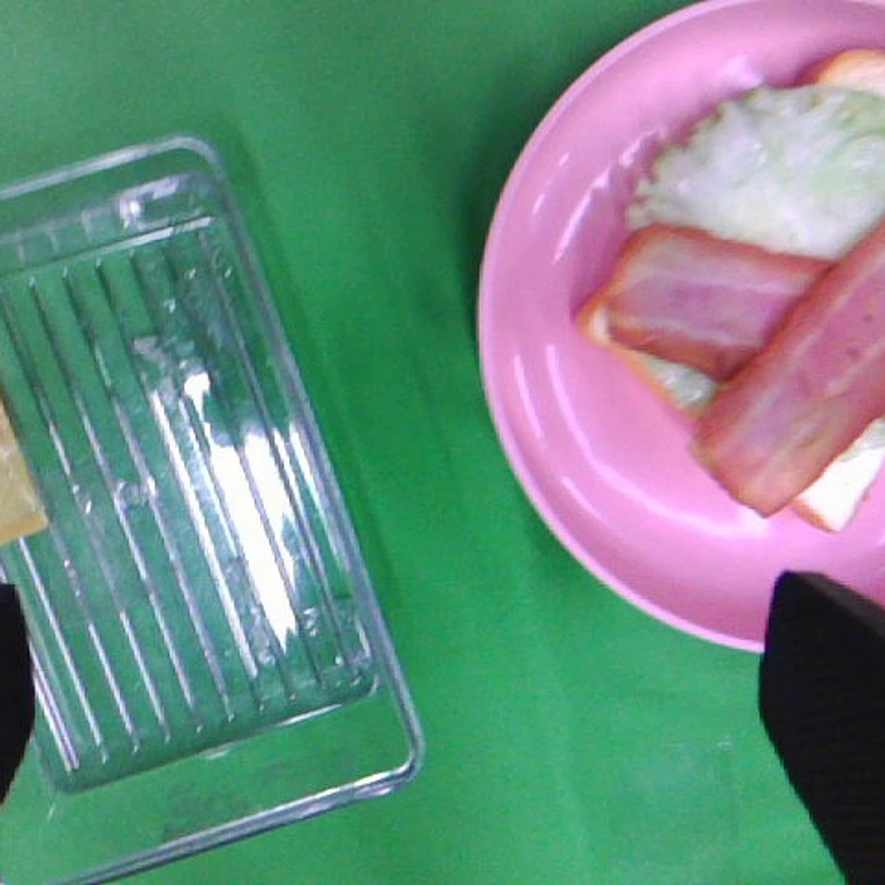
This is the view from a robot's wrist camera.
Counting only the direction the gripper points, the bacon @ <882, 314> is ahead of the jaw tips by 174 millimeters.
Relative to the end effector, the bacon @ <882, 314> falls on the right.
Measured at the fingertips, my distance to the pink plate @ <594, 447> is 199 millimeters.
